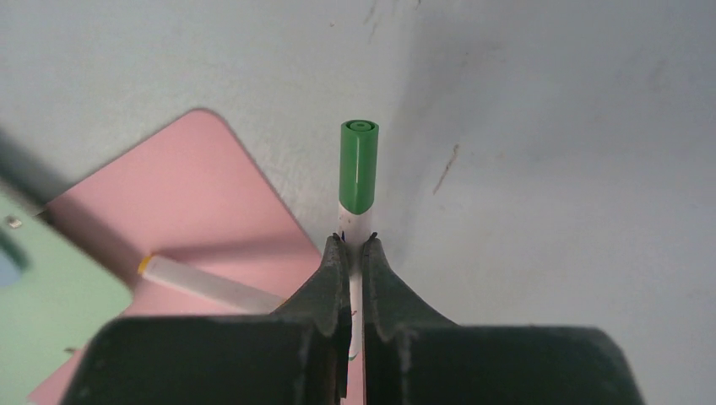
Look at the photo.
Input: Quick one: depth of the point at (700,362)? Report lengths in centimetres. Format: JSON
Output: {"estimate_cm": 19.9}
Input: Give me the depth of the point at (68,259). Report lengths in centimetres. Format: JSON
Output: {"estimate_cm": 19.9}
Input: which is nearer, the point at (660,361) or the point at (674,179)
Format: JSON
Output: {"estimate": "point at (674,179)"}
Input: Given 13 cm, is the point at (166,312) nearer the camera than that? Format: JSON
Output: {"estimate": false}
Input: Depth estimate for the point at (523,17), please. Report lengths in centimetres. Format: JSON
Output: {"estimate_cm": 12.8}
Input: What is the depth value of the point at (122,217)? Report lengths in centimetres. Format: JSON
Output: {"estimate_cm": 19.6}
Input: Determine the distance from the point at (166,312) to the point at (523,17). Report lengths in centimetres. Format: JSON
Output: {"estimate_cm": 24.8}
